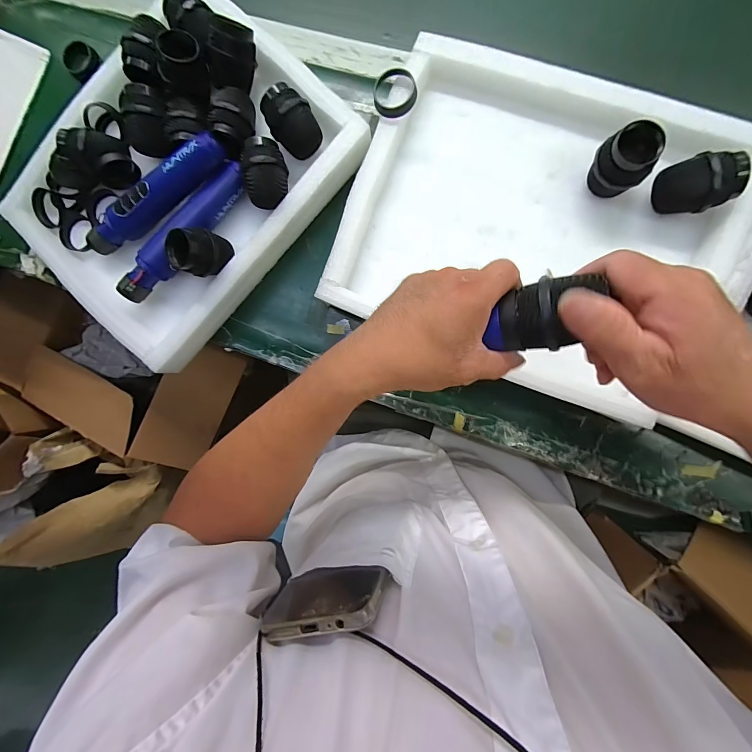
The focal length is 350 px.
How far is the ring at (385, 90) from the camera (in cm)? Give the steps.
Edges: (395, 67), (395, 119)
Actual size ≈ 5.2 cm
Size in the image = 119 - 67 = 52 px
Depth = focal length * actual size / size in the image = 350 * 5.2 / 52 = 35.0 cm
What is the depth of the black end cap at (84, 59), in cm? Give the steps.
Edges: (65, 46), (95, 72)
Actual size ≈ 5.1 cm
Size in the image = sqrt((95 - 65)^2 + (72 - 46)^2) = 40 px
Depth = focal length * actual size / size in the image = 350 * 5.1 / 40 = 44.6 cm
